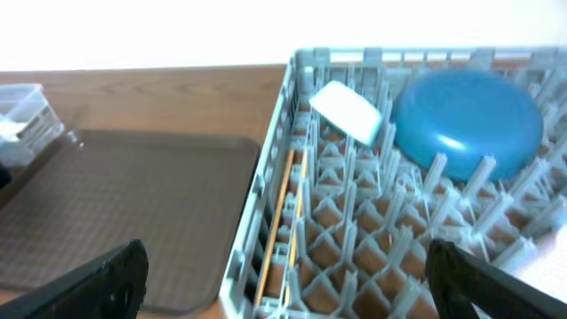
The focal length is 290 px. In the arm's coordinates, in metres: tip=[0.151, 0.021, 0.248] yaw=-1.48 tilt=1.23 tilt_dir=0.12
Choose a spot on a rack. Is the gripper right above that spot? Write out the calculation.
Rack: pixel (265, 177)
Going straight down, the gripper lands: below the image
Offset right in the image ≈ -0.038 m
Offset up in the image ≈ 0.193 m
Image right, in the arm's axes = (cos(yaw), sin(yaw)) = (cos(-1.48), sin(-1.48)) = (0.091, -0.996)
Image up, in the arm's axes = (-sin(yaw), cos(yaw)) = (0.996, 0.091)
Move = offset right * image right + offset up * image up = -0.038 * (0.091, -0.996) + 0.193 * (0.996, 0.091) = (0.189, 0.055) m
Goal = tip + move = (0.151, 0.021) + (0.189, 0.055) = (0.340, 0.076) m
Distance to move = sqrt(0.189^2 + 0.055^2) = 0.197 m
Lined up (within 0.02 m)? 0.197 >= 0.02, so no
